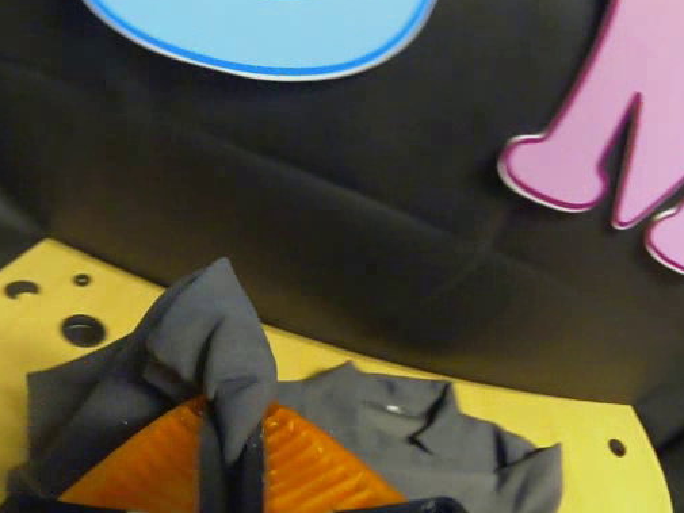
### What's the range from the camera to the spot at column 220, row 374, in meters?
0.137 meters

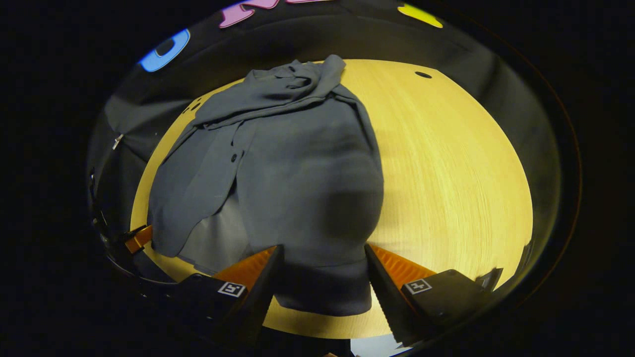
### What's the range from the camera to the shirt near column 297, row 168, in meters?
0.186 meters

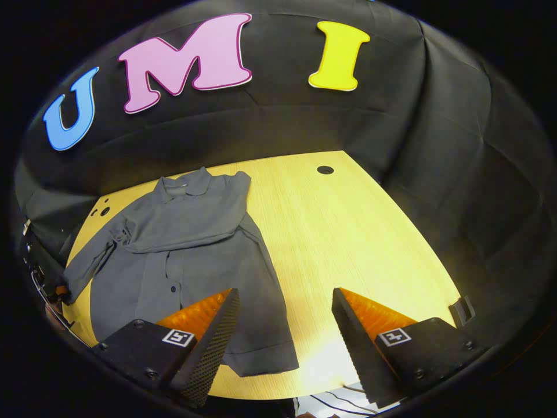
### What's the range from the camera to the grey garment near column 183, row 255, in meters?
0.358 meters

